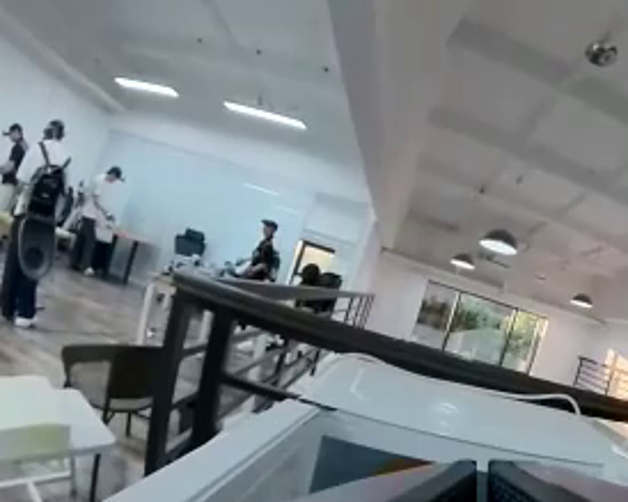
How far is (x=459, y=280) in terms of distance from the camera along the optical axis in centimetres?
608.7

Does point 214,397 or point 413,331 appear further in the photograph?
point 413,331

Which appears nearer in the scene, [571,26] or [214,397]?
[214,397]

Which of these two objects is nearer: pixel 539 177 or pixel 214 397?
pixel 214 397

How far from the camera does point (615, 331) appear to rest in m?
4.957

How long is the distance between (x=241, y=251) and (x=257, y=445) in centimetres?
562.0

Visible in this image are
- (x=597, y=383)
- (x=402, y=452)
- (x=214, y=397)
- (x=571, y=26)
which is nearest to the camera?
(x=402, y=452)

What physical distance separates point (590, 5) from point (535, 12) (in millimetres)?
503

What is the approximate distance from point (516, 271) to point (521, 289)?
0.388 m

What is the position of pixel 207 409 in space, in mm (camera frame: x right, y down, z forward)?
(-343, 452, 1051)

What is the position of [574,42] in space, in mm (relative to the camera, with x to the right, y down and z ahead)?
(2113, -2055, 2336)

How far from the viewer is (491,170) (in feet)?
17.263

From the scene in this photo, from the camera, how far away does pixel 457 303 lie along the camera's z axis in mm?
5996

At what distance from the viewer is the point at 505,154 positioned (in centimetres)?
455.2

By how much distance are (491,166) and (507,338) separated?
3.239 metres

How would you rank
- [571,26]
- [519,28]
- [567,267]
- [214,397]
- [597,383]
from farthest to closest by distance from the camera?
[567,267] → [597,383] → [519,28] → [571,26] → [214,397]

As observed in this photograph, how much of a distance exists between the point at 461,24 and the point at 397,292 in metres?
4.619

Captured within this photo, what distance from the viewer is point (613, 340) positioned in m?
4.942

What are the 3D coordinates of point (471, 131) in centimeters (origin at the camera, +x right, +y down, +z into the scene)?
(203.6, -173.5, 441.3)

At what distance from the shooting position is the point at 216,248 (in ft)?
19.172

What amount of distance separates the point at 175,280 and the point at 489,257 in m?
6.183

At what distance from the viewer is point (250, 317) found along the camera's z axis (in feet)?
3.322

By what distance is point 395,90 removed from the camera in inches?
86.34
